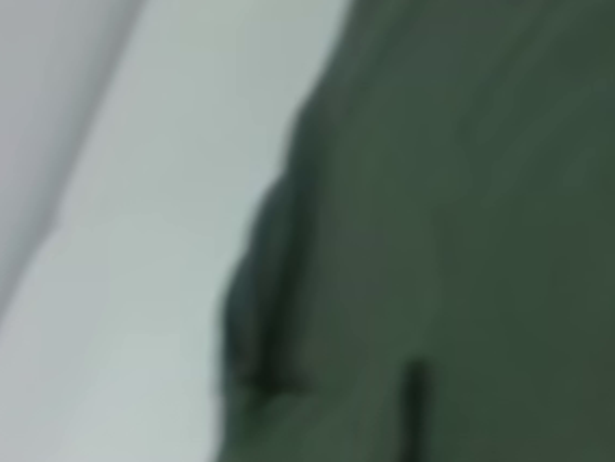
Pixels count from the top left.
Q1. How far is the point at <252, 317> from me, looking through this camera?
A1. I'd say 54.4 centimeters.

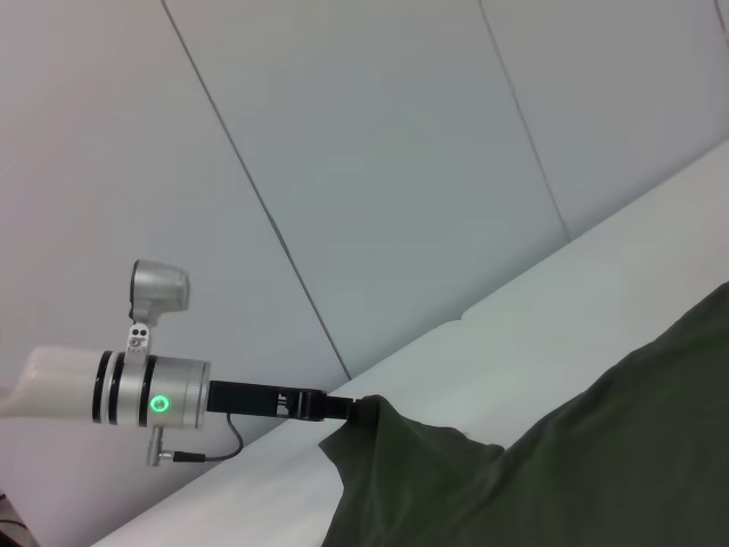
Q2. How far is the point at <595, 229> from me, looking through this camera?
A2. I'd say 99.3 centimeters.

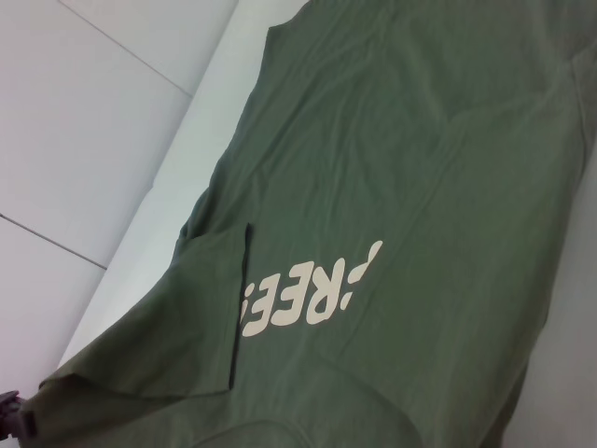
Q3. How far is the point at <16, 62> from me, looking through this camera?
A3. I'd say 94.5 centimeters.

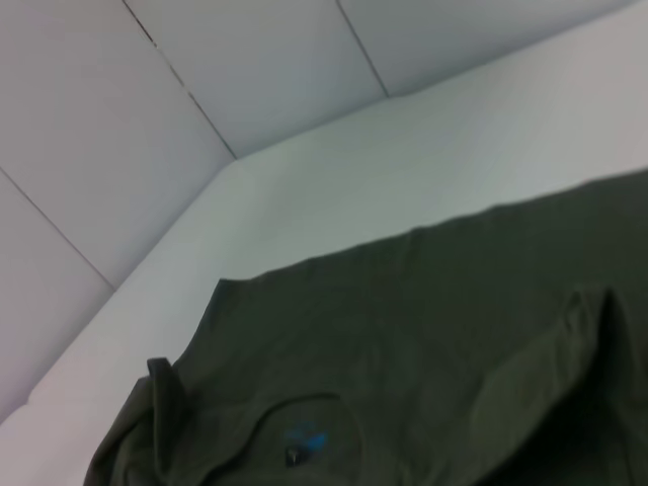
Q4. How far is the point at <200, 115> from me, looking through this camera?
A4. I'd say 118.5 centimeters.

